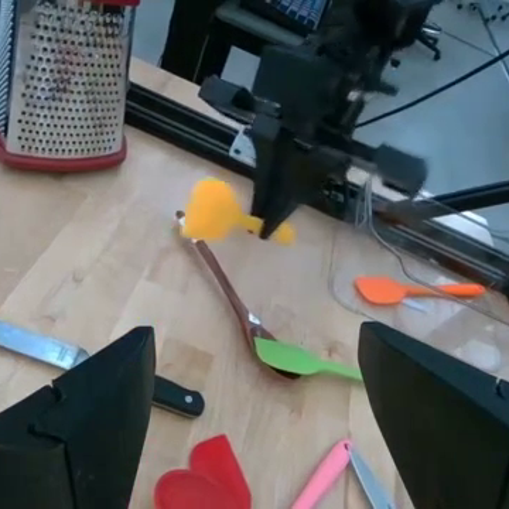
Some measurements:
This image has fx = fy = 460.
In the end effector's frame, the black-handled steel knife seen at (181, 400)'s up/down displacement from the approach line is eighteen centimetres down.
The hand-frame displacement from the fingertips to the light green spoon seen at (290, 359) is six centimetres to the right, eighteen centimetres down and twenty-seven centimetres forward.
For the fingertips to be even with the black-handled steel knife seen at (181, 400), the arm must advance twenty-one centimetres.
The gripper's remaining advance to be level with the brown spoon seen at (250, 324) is thirty-one centimetres.
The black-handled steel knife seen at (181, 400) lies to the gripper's left.
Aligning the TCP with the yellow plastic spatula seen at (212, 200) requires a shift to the left.
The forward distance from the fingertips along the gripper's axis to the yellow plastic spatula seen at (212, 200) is sixteen centimetres.
